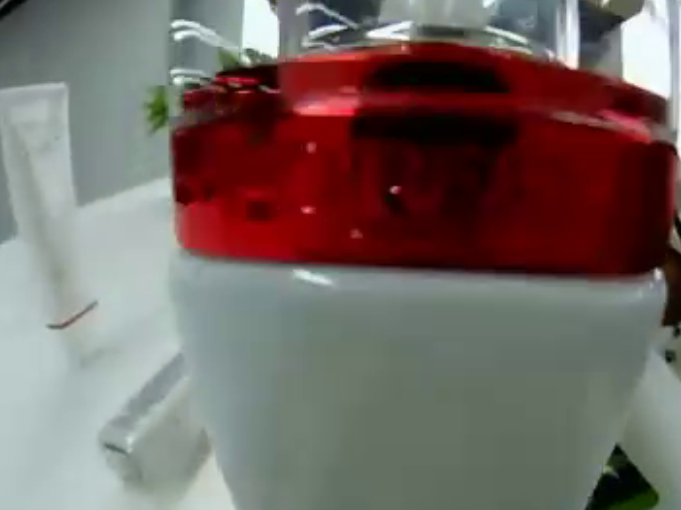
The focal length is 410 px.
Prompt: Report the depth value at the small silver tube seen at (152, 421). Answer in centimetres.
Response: 14.5

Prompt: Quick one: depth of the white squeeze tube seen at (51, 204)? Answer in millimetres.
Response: 214

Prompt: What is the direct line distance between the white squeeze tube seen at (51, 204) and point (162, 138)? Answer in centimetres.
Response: 255.4

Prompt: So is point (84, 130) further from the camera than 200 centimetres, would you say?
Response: Yes

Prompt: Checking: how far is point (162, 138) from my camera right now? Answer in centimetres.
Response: 244.7

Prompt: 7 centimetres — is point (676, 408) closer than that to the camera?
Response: No

